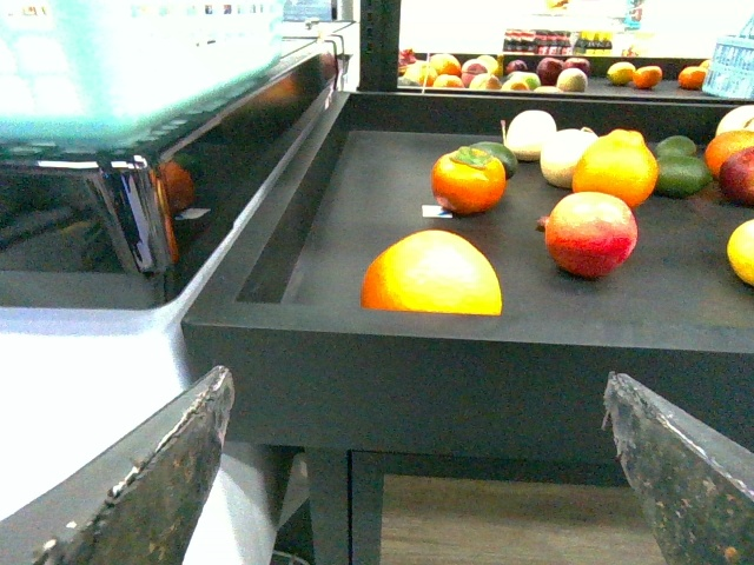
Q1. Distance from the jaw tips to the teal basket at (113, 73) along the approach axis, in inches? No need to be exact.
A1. 6 inches

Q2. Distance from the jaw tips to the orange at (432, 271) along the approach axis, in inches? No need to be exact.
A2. 7 inches

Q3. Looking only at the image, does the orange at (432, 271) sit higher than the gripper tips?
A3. yes

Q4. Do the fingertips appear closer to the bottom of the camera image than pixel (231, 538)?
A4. no

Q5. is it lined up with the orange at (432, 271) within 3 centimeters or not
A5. no

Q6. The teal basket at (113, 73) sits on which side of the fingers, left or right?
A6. left

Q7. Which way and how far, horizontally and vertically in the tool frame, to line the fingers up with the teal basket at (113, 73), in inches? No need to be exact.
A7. 5 inches to the left; 2 inches up

